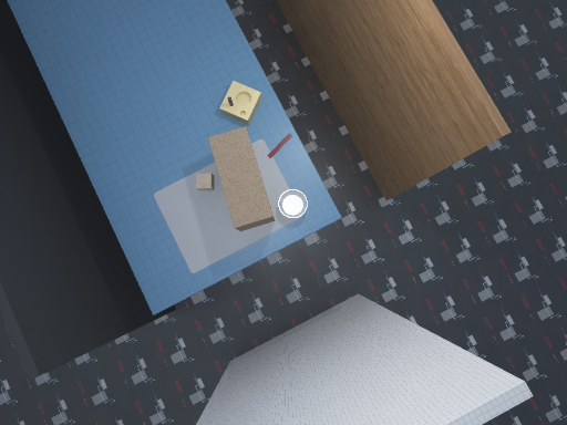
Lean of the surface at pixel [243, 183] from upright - 90°
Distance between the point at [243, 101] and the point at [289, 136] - 16.6 cm
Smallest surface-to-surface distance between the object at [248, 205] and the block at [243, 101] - 4.7 cm
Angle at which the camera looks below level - 84°
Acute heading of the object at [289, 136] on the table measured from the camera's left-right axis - 47°
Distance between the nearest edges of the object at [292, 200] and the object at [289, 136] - 11.2 cm
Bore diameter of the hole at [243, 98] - 4.4 cm
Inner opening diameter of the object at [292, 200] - 7.6 cm
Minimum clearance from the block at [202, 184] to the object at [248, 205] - 2.7 cm
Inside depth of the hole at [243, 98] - 1.5 cm
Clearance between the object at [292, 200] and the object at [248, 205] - 2.1 cm
